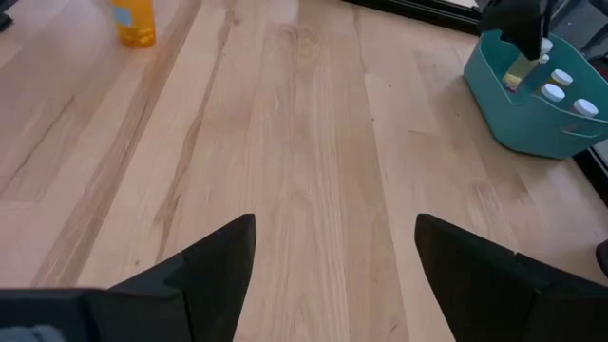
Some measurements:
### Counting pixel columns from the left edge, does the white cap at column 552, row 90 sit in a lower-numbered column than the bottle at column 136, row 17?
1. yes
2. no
2

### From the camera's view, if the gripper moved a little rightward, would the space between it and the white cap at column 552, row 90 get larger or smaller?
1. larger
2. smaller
2

